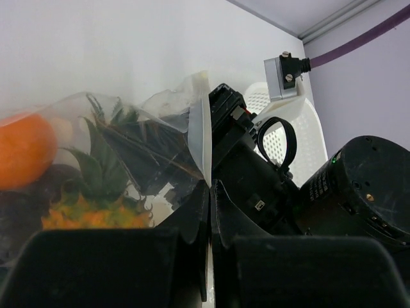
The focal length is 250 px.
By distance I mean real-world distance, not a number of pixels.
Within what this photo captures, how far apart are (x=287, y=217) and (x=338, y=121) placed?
0.613 m

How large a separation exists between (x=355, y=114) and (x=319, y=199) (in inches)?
24.39

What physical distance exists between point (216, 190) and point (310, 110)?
462mm

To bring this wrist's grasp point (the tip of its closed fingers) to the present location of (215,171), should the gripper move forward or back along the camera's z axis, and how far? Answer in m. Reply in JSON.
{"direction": "forward", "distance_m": 0.041}

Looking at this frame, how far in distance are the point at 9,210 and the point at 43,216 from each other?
0.031 m

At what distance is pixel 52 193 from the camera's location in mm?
274

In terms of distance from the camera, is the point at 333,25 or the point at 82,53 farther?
the point at 333,25

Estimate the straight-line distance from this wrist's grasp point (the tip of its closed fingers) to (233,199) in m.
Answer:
0.042

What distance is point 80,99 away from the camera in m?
0.324

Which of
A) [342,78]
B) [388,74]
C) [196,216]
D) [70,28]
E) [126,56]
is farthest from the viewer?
[342,78]

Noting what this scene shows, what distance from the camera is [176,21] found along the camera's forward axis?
1.491 feet

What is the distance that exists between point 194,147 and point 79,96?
0.740ft

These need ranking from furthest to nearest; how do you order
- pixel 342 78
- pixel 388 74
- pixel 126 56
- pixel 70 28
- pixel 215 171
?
pixel 342 78, pixel 388 74, pixel 126 56, pixel 70 28, pixel 215 171

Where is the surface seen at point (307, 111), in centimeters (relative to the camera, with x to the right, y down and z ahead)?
(20.8, -8.9, 52.5)

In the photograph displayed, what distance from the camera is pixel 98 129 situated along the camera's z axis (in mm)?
326

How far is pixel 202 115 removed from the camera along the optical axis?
0.604 ft

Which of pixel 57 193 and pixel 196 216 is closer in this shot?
pixel 196 216

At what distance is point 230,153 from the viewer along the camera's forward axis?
0.625 ft

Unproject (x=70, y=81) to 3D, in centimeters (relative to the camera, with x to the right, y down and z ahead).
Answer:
(-17.9, -9.4, 32.1)

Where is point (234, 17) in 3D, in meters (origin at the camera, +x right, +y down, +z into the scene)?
(0.059, -0.310, 0.562)

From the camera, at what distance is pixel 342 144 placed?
0.686 meters

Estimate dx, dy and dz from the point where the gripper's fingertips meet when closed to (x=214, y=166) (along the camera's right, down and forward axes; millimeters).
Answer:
(3, -10, 34)

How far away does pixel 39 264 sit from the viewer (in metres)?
0.032

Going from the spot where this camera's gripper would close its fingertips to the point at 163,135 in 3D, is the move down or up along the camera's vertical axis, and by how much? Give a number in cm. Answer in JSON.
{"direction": "up", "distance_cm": 3.6}

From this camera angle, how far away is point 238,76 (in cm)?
52.9

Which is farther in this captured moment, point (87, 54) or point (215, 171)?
point (87, 54)

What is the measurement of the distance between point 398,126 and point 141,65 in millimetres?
593
